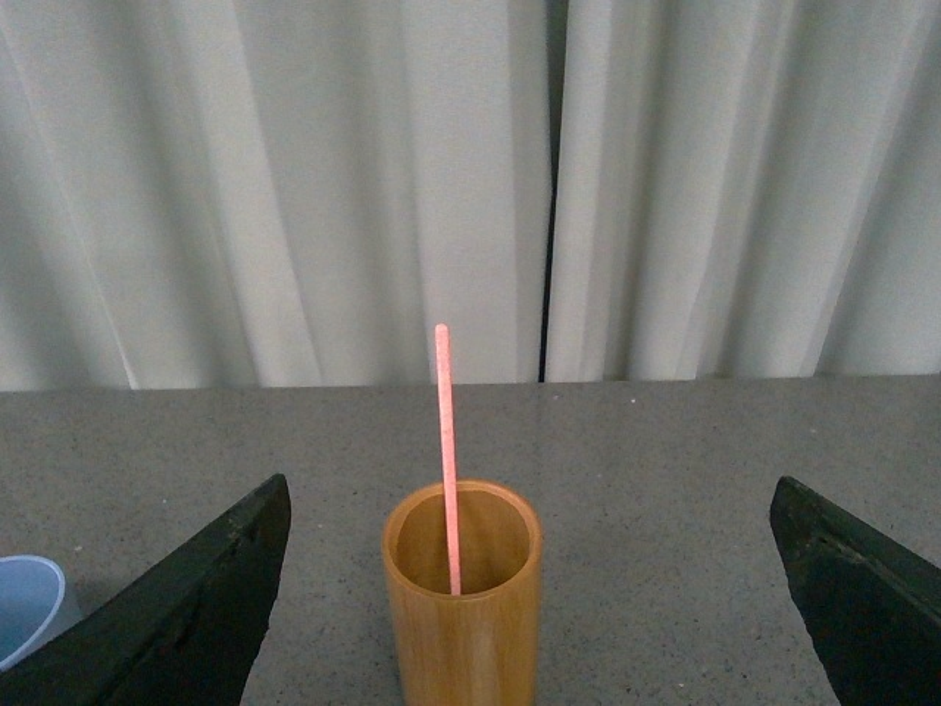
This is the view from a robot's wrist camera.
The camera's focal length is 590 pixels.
### how far is the holder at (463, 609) in front of gripper along the direction its pointing
[centimeters] Just the number.
9.4

### Compute the distance from the fingertips to the chopstick. [centimeters] Just the number.
21.4

### how far sideways is the holder from the tool tip
[centimeters] Just the number. Positive means right.
-1.2

### up or down, tool frame, gripper line to the holder, how far
[centimeters] Just the number. Count up as positive.
-15.8

